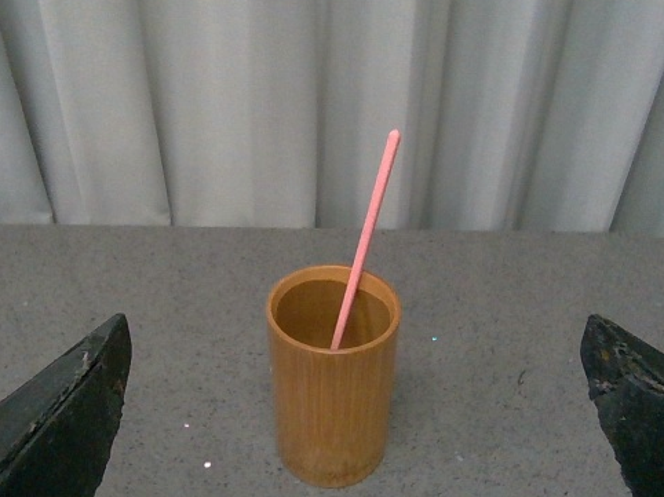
Edge to edge, the holder spans 7.4 centimetres.
A ruler laid along the holder would read about 14.7 centimetres.
Seen from the camera, the chopstick lies at a depth of 35.6 centimetres.
